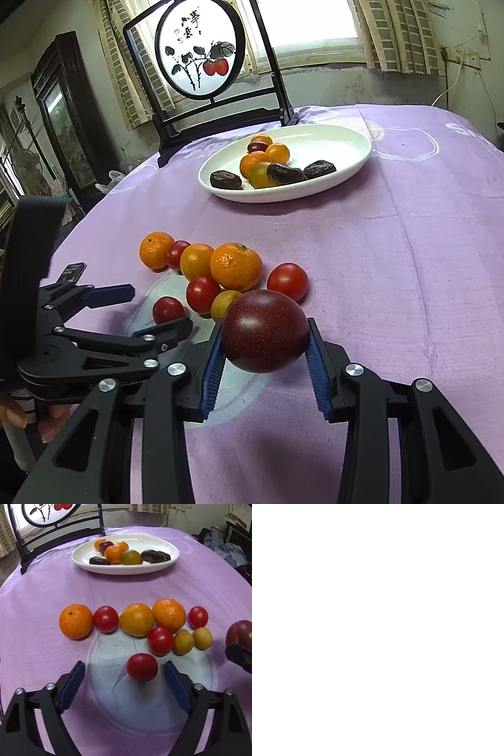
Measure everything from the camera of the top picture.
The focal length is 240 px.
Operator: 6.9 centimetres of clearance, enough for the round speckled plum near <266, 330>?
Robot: Yes.
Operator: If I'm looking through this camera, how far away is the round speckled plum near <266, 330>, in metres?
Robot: Approximately 0.096 metres.
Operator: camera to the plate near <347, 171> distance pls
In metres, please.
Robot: Approximately 0.232 metres.
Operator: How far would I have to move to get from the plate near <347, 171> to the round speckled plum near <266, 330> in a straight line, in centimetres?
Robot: Approximately 20.5 centimetres.
